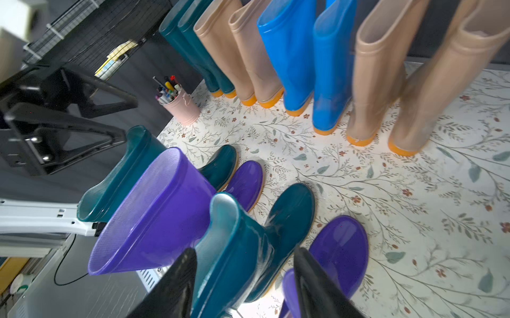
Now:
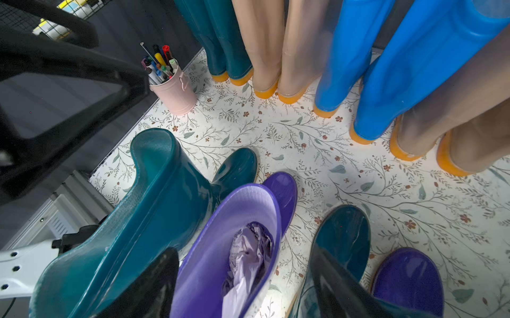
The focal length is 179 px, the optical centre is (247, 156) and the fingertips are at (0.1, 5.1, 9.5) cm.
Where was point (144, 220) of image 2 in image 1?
[127, 174]
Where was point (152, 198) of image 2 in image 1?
[131, 161]
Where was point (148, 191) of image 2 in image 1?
[128, 157]
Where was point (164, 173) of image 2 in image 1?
[137, 148]
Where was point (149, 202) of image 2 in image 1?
[130, 164]
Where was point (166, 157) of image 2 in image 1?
[138, 139]
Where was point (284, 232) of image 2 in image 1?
[249, 206]
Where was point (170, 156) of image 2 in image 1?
[140, 139]
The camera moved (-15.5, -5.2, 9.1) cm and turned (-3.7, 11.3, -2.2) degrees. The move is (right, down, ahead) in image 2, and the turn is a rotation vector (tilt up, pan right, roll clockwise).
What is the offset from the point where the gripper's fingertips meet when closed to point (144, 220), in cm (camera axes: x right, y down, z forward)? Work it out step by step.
Match in image 1: (127, 174)
Lens distortion: small
Without the rotation = (127, 174) rotated by (3.7, -11.3, 2.2) degrees = (67, 158)
Parallax in x = 67 − 144 = -77 px
Pixels from centre = 67 − 247 = -180 px
Depth = (focal length × move right − pixels from centre × move ahead) ÷ parallax = (179 × (-15.5) − (-180) × 9.1) ÷ (-77) = (-2774.5 − (-1638)) ÷ (-77) = -1136.5 ÷ (-77) = 14.8 cm
Right of the camera ≈ -8.5 cm
Down from the camera ≈ 5.0 cm
From the fingertips = (right, down, depth) − fingertips = (-8.5, 5.0, 14.8) − (0.1, 5.1, 9.5) = (-8.6, -0.1, 5.3) cm
Would closing now pinch that exact spot? no
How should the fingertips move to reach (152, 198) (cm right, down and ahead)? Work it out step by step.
Match in image 1: (131, 161)
Lens distortion: small
Without the rotation = (131, 161) rotated by (3.7, -11.3, 2.2) degrees = (73, 143)
Parallax in x = 73 − 152 = -79 px
Pixels from centre = 73 − 247 = -174 px
Depth = (focal length × move right − pixels from centre × move ahead) ÷ parallax = (179 × (-15.5) − (-174) × 9.1) ÷ (-79) = (-2774.5 − (-1583.4)) ÷ (-79) = -1191.1 ÷ (-79) = 15.1 cm
Right of the camera ≈ -7.9 cm
Down from the camera ≈ 3.3 cm
From the fingertips = (right, down, depth) − fingertips = (-7.9, 3.3, 15.1) − (0.1, 5.1, 9.5) = (-8.0, -1.8, 5.6) cm
Would closing now pinch that exact spot? no
